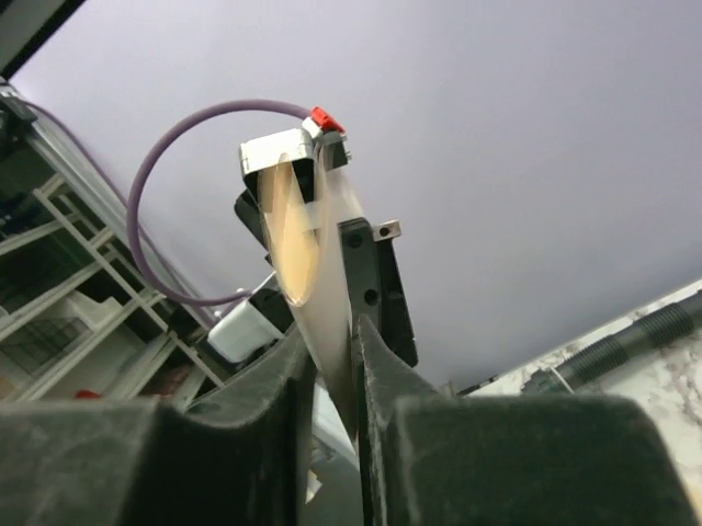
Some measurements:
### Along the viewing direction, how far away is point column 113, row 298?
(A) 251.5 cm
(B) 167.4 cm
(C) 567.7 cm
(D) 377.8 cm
A

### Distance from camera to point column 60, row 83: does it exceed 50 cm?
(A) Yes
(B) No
A

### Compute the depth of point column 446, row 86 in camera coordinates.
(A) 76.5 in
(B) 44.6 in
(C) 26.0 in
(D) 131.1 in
C

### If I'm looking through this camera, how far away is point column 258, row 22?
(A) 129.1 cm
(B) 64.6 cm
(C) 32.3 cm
B

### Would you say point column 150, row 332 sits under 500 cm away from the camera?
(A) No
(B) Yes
B

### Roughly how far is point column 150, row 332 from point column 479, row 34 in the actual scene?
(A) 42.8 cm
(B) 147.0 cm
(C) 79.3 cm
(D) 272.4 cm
D

